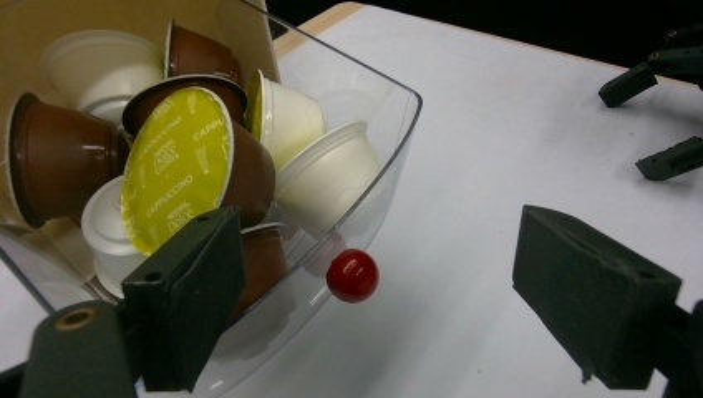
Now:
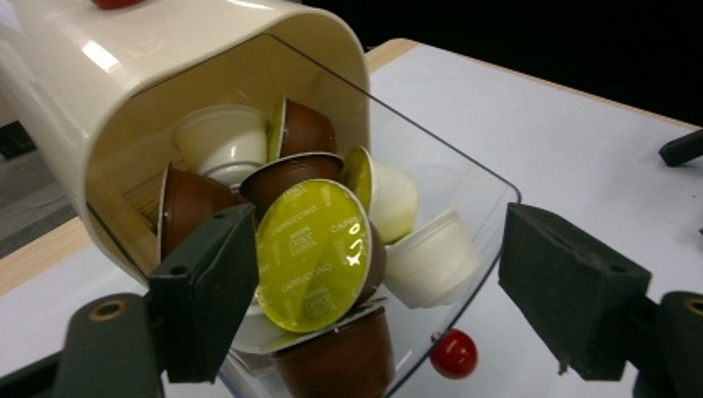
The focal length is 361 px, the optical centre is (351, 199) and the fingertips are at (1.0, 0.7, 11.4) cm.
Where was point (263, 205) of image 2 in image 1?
[137, 131]
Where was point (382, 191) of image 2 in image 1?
[278, 113]
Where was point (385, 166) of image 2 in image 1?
[284, 88]
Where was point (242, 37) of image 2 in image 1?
out of view
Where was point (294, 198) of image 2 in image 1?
[162, 114]
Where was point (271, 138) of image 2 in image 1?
[163, 71]
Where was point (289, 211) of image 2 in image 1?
[156, 129]
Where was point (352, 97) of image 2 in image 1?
[250, 18]
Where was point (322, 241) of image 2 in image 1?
[184, 152]
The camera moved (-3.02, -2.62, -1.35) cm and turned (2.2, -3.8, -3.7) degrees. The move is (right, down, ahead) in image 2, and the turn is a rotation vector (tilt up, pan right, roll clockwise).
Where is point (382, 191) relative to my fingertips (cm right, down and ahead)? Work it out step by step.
In image 1: (278, 113)
Lens distortion: small
Without the rotation = (278, 113) rotated by (-2.2, 3.8, 3.7) degrees = (308, 125)
Parallax in x = 308 - 382 = -74 px
Pixels from centre = 308 - 351 = -43 px
Depth = (focal length · move right - pixels from centre · move ahead) / parallax = (361 · (-3.02) - (-43) · (-1.35)) / (-74) = (-1090.22 - 58.05) / (-74) = -1148.27 / (-74) = 15.5 cm
Right of the camera = (x - centre x) · depth / focal length = (382 - 351) · 15.5 / 361 = 1.3 cm
Down from the camera = (y - centre y) · depth / focal length = (191 - 199) · 15.5 / 361 = -0.3 cm
Offset = (right, down, depth) - fingertips = (1.3, -0.3, 15.5) - (1.0, 0.7, 11.4) = (0.3, -1.0, 4.1) cm
Is that point where the fingertips would close? no
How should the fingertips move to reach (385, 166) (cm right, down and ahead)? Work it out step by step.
In image 1: (284, 88)
Lens distortion: small
Without the rotation = (284, 88) rotated by (-2.2, 3.8, 3.7) degrees = (316, 101)
Parallax in x = 316 - 385 = -69 px
Pixels from centre = 316 - 351 = -35 px
Depth = (focal length · move right - pixels from centre · move ahead) / parallax = (361 · (-3.02) - (-35) · (-1.35)) / (-69) = (-1090.22 - 47.25) / (-69) = -1137.47 / (-69) = 16.5 cm
Right of the camera = (x - centre x) · depth / focal length = (385 - 351) · 16.5 / 361 = 1.6 cm
Down from the camera = (y - centre y) · depth / focal length = (166 - 199) · 16.5 / 361 = -1.5 cm
Offset = (right, down, depth) - fingertips = (1.6, -1.5, 16.5) - (1.0, 0.7, 11.4) = (0.6, -2.2, 5.1) cm
Is that point where the fingertips would close? no
